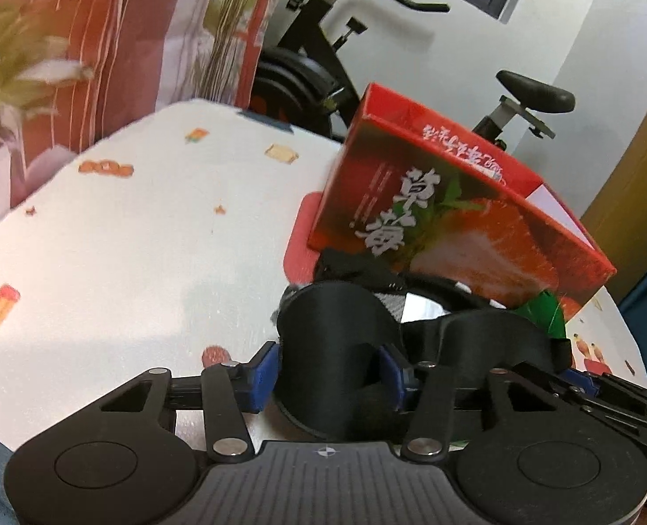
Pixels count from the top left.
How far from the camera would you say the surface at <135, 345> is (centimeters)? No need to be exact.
The camera sees the surface at <135, 345> at a depth of 17 cm.
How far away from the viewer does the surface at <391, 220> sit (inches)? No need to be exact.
The surface at <391, 220> has a depth from the camera of 10 in.
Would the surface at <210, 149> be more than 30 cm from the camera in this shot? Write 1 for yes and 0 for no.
1
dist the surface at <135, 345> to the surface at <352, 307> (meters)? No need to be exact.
In the real scene, the surface at <135, 345> and the surface at <352, 307> are separated by 0.13 m, point to point.
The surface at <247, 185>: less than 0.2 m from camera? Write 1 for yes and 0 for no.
0
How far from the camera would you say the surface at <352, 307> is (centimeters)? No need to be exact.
The camera sees the surface at <352, 307> at a depth of 16 cm.
